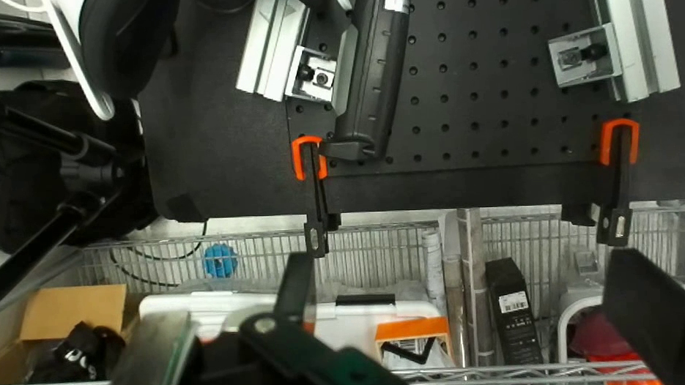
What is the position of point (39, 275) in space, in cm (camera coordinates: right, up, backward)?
(-62.9, -17.4, -114.7)

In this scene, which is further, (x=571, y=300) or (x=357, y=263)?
(x=357, y=263)

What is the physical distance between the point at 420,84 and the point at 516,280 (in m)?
0.694

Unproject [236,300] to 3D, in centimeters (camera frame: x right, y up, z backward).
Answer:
(-21.1, -21.6, -107.4)

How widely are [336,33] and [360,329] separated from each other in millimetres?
695

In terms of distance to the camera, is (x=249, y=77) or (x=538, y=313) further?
(x=538, y=313)

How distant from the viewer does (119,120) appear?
1233 millimetres

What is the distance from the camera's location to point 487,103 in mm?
462

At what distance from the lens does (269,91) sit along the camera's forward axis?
44.8 cm

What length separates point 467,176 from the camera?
484mm

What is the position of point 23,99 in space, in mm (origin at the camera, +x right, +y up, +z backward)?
(-595, 174, -1046)

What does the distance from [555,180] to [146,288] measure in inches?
47.66

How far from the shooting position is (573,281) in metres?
1.111

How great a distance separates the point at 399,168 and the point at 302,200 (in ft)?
0.320

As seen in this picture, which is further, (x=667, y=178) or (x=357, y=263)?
(x=357, y=263)

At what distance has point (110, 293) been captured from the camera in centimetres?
109.9

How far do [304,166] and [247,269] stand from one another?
903 millimetres

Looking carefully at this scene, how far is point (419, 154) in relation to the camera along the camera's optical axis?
479 mm

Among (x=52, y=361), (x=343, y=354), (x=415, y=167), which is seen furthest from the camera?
(x=52, y=361)

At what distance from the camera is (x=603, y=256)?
1.122m

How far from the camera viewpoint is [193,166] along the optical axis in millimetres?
524

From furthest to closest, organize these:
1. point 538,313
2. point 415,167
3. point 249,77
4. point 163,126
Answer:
point 538,313, point 163,126, point 415,167, point 249,77

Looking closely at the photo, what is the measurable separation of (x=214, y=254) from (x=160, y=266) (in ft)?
0.547
